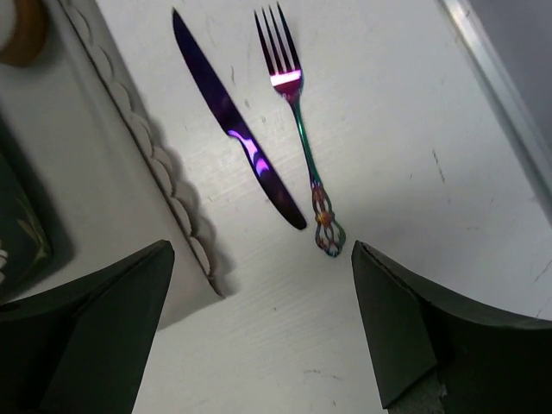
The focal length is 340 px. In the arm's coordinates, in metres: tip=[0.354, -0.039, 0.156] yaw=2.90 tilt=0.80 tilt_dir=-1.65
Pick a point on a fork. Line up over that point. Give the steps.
Fork: at (286, 77)
Spot straight below the gripper: (296, 215)
Offset right in the picture ≈ -0.010 m
Offset up in the picture ≈ 0.114 m
Picture right, in the arm's axes = (cos(yaw), sin(yaw)) = (cos(2.90), sin(2.90)) = (-0.971, 0.239)
Picture up, in the arm's axes = (-sin(yaw), cos(yaw)) = (-0.239, -0.971)
Move = offset right × picture right + offset up × picture up = -0.010 × (-0.971, 0.239) + 0.114 × (-0.239, -0.971) = (-0.018, -0.113) m
Goal = tip + move = (0.354, -0.039) + (-0.018, -0.113) = (0.336, -0.152) m
Distance to move = √((-0.018)² + (-0.113)²) = 0.114 m
Lined up to begin with (within 0.02 m)? 0.114 ≥ 0.02, so no
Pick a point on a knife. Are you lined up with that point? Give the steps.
Knife: at (221, 105)
Spot straight below the gripper: (296, 215)
Offset right in the picture ≈ -0.066 m
Offset up in the picture ≈ 0.093 m
Picture right, in the arm's axes = (cos(yaw), sin(yaw)) = (cos(2.90), sin(2.90)) = (-0.971, 0.239)
Picture up, in the arm's axes = (-sin(yaw), cos(yaw)) = (-0.239, -0.971)
Move = offset right × picture right + offset up × picture up = -0.066 × (-0.971, 0.239) + 0.093 × (-0.239, -0.971) = (0.042, -0.106) m
Goal = tip + move = (0.354, -0.039) + (0.042, -0.106) = (0.396, -0.145) m
Distance to move = √(0.042² + (-0.106)²) = 0.114 m
Lined up (within 0.02 m)? 0.114 ≥ 0.02, so no
